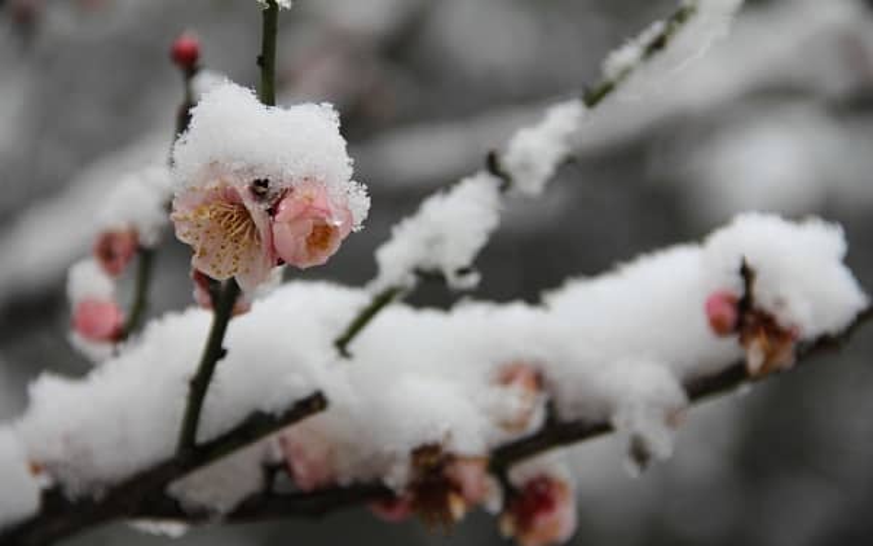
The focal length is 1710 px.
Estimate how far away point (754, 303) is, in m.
0.463
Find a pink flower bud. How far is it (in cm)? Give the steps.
Location: (309, 226)
Opposite edges: (293, 264), (325, 188)
Span in pixels = √((325 − 293)² + (264 − 188)²) = 82 px
Actual span ≈ 1.7 cm
Distance from the camera = focal length × actual span / span in pixels = 1710 × 1.7 / 82 = 35.5 cm
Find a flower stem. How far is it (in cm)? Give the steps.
Location: (207, 366)
Opposite edges: (181, 452), (233, 280)
Span in pixels = √((233 − 181)² + (452 − 280)²) = 180 px
Actual span ≈ 4.3 cm
Distance from the camera = focal length × actual span / span in pixels = 1710 × 4.3 / 180 = 40.9 cm
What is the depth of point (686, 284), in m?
0.514
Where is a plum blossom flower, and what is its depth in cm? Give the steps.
Location: (226, 232)
Opposite edges: (189, 188), (264, 280)
Span in pixels = √((264 − 189)² + (280 − 188)²) = 119 px
Actual span ≈ 2.5 cm
Distance from the camera = focal length × actual span / span in pixels = 1710 × 2.5 / 119 = 35.9 cm
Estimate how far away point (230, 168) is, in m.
0.359
